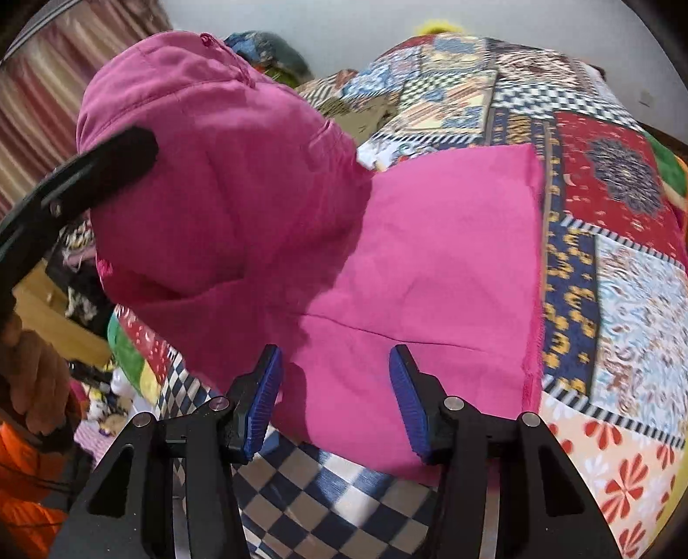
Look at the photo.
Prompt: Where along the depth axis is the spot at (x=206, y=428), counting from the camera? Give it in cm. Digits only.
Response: 5.8

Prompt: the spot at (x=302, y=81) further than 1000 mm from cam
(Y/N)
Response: Y

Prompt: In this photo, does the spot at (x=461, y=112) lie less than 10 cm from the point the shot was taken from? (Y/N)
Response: N

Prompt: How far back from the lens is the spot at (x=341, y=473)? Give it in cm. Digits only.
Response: 9.1

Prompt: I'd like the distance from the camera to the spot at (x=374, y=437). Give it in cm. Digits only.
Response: 9.1

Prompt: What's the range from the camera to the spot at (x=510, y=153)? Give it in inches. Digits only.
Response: 7.2

